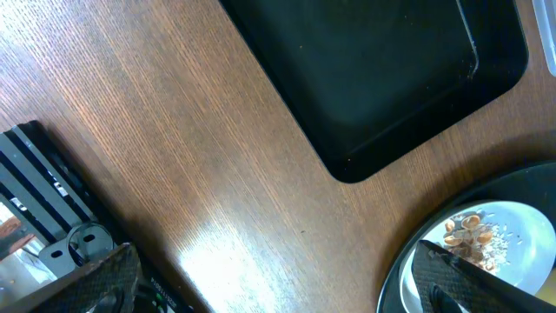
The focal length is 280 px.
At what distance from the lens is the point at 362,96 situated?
268 millimetres

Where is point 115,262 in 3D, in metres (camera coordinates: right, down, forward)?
(-0.048, 0.030, 0.081)

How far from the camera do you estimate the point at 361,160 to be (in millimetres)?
277

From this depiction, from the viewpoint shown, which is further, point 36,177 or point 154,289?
point 154,289

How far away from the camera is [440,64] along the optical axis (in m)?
0.265

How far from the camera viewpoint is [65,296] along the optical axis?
0.207ft

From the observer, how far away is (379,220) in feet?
1.032

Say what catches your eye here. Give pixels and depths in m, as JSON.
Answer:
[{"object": "black rectangular tray", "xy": [373, 69], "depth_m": 0.261}]

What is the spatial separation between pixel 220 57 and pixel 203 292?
25.5cm

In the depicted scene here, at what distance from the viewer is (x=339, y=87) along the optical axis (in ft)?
0.865

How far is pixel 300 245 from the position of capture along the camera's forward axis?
0.314 metres

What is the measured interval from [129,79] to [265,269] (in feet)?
0.784

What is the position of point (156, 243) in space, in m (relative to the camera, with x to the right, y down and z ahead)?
(-0.129, 0.090, 0.295)

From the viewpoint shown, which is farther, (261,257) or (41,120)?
(261,257)

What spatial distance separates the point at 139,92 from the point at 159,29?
5.7 centimetres

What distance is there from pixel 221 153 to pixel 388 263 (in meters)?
0.236

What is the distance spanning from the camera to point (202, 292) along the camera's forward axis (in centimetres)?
32.0

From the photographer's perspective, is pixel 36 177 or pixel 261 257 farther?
pixel 261 257
